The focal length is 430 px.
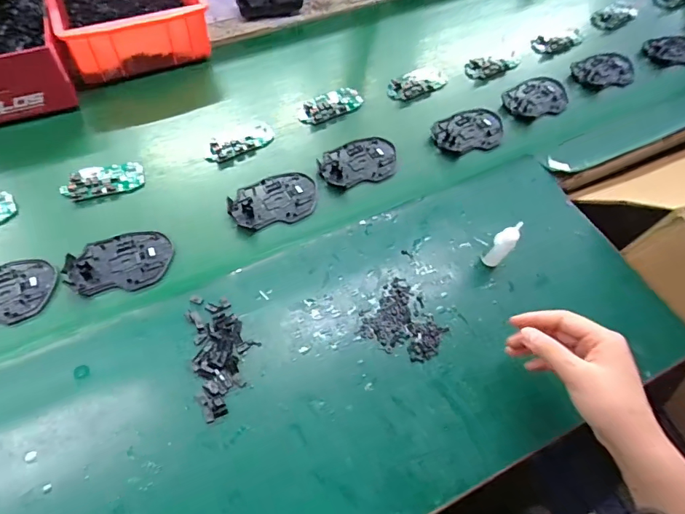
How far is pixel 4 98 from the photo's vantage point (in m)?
0.54

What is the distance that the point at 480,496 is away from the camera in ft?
1.65

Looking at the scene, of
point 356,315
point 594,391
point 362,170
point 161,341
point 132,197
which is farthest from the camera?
point 362,170

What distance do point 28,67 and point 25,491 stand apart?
1.650ft

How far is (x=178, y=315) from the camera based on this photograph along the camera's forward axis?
0.45 m

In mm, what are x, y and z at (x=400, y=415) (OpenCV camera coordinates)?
(57, 157, 434)

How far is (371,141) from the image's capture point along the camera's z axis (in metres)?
0.61

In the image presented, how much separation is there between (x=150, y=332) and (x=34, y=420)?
128mm

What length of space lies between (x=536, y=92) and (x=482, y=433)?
0.52m

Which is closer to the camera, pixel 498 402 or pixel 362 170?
pixel 498 402

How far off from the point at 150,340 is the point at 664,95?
840 mm

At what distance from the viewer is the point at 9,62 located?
20.48 inches

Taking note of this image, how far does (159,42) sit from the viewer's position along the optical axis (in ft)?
1.97

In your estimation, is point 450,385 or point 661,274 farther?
point 661,274

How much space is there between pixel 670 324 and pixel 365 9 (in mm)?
667

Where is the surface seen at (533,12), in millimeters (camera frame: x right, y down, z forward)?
(360, -464, 853)

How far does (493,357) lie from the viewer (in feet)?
1.55

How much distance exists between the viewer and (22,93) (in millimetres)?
542

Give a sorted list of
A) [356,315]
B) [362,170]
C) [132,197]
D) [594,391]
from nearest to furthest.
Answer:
1. [594,391]
2. [356,315]
3. [132,197]
4. [362,170]

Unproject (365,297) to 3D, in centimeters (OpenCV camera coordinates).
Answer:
(2.5, 4.5, 48.7)

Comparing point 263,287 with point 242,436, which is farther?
point 263,287

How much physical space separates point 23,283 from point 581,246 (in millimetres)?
644

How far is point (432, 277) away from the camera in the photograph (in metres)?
0.51
